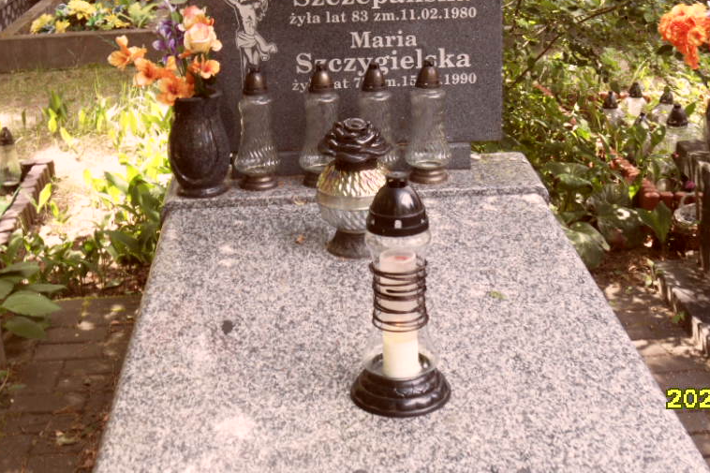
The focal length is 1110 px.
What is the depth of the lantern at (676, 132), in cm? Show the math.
Edge pixels: (675, 103), (673, 154)
True size ≈ 21.4 cm
Size in the image = sqrt((675 - 673)^2 + (154 - 103)^2) = 51 px
Depth = focal length * true size / size in the image = 1110 * 21.4 / 51 = 465.8 cm
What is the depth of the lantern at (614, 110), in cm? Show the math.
Edge pixels: (607, 91), (617, 125)
True size ≈ 16.9 cm
Size in the image = sqrt((617 - 607)^2 + (125 - 91)^2) = 35 px
Depth = focal length * true size / size in the image = 1110 * 16.9 / 35 = 536.0 cm
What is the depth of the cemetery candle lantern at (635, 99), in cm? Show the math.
Edge pixels: (639, 84), (627, 115)
True size ≈ 16.8 cm
Size in the image = sqrt((639 - 627)^2 + (115 - 84)^2) = 33 px
Depth = focal length * true size / size in the image = 1110 * 16.8 / 33 = 565.1 cm
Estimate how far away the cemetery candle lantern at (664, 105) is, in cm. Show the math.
Edge pixels: (671, 89), (654, 121)
True size ≈ 17.2 cm
Size in the image = sqrt((671 - 654)^2 + (121 - 89)^2) = 36 px
Depth = focal length * true size / size in the image = 1110 * 17.2 / 36 = 530.3 cm
